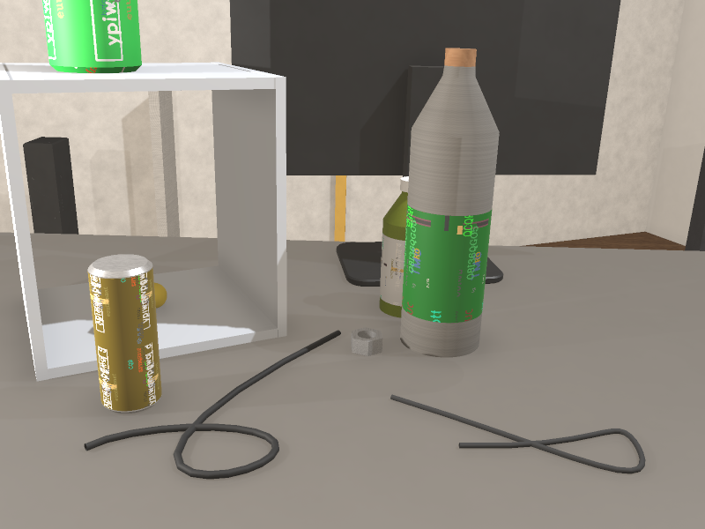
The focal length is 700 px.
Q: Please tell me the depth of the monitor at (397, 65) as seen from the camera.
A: 921 mm
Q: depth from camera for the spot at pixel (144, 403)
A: 620 mm
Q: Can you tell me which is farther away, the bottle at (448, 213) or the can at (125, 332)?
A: the bottle
